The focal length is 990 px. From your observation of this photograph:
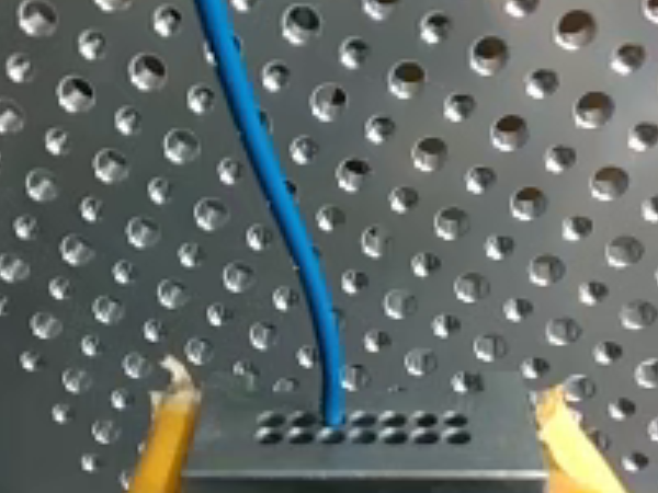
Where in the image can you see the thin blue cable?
(258, 152)

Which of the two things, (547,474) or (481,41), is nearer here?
(547,474)

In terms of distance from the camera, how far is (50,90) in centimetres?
25.0

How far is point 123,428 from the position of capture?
0.301 meters

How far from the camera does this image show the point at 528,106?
9.44 inches

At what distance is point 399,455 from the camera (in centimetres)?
11.3

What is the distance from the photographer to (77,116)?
9.94 inches

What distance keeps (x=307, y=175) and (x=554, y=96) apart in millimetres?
64

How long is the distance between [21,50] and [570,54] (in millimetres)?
132

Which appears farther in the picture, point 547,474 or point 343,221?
point 343,221

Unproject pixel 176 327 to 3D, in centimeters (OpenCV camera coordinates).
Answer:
(-4.3, 2.3, 28.1)

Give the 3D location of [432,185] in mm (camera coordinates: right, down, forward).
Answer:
(26, -15, 252)

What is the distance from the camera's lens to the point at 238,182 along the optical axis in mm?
257

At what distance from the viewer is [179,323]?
280mm

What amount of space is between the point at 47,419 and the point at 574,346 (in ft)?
0.521

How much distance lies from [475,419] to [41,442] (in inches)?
8.66

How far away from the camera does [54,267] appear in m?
0.275
